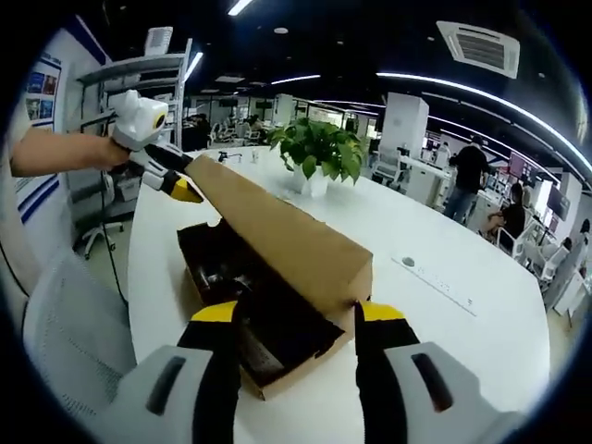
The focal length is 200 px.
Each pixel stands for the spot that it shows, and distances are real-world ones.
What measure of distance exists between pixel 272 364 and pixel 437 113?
22.428 feet

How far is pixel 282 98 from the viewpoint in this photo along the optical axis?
561.6 centimetres

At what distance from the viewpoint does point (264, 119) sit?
241.03 inches

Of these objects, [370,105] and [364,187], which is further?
[370,105]

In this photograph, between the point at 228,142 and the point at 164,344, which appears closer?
the point at 164,344

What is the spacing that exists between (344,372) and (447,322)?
0.245m

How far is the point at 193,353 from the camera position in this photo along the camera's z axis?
0.053m

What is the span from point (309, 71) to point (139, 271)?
5.694 metres

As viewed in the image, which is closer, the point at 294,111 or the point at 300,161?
the point at 300,161

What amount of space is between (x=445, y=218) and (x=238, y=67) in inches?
230.22

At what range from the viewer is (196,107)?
5246 mm

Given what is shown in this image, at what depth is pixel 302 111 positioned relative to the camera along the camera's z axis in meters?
5.838

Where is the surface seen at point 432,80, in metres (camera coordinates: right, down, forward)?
(2.728, -2.788, 2.432)

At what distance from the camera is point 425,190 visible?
2.533m

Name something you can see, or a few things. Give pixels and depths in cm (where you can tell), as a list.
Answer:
- brown cardboard shoe box [277,356]
- large white table [444,305]: 30.3 cm
- potted green plant [319,148]: 61.8 cm

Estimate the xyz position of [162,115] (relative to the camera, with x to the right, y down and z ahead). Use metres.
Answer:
(-0.185, -0.143, 0.193)

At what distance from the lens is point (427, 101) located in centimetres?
383.7

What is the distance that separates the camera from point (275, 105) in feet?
18.750
